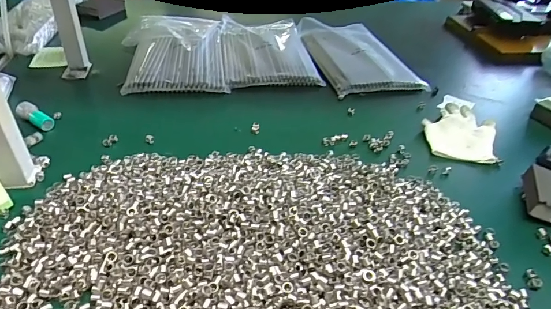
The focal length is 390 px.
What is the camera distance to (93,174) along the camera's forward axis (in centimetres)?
48.4

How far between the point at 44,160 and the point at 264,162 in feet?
0.958

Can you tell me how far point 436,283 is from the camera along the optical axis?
0.380 metres

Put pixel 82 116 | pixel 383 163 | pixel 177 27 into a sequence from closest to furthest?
pixel 383 163 → pixel 82 116 → pixel 177 27

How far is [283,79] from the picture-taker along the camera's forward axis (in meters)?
0.738

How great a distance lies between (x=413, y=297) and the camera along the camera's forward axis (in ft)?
1.169

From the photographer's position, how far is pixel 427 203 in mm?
471

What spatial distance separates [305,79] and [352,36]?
27.5 centimetres

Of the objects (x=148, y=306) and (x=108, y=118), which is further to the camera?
(x=108, y=118)

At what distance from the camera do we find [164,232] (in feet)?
1.321

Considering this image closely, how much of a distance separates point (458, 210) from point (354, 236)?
0.496 feet

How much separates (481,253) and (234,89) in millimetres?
475

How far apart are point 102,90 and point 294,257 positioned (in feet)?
1.682

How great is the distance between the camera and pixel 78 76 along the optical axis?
0.723m

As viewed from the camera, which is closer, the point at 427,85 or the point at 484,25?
the point at 427,85

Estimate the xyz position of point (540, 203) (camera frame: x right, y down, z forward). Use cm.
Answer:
(32.0, 5.9, 46.7)

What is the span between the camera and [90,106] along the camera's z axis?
64.9 cm

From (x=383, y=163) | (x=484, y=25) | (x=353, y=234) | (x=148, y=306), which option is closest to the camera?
(x=148, y=306)

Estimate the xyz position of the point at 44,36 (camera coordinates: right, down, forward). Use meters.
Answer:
(-0.489, -0.250, 0.819)

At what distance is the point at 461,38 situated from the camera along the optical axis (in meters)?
1.024

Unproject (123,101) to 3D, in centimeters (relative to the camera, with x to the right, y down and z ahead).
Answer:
(-26.3, -9.2, 66.8)

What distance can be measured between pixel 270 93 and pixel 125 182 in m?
0.337

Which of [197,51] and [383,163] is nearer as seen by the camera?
[383,163]
